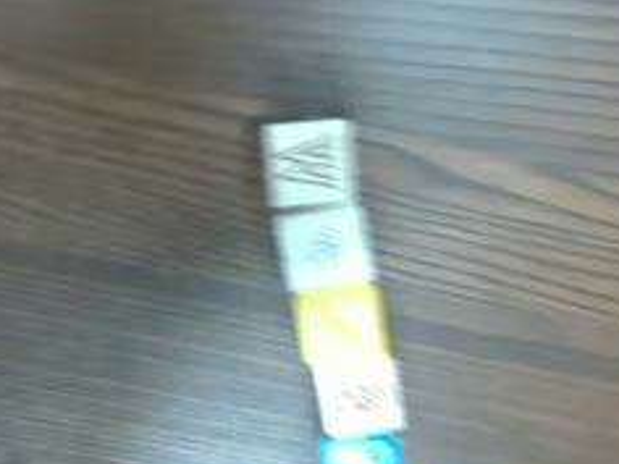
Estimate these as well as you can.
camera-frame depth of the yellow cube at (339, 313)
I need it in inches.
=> 12.3 in
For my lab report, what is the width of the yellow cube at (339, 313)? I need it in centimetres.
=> 3.3 cm
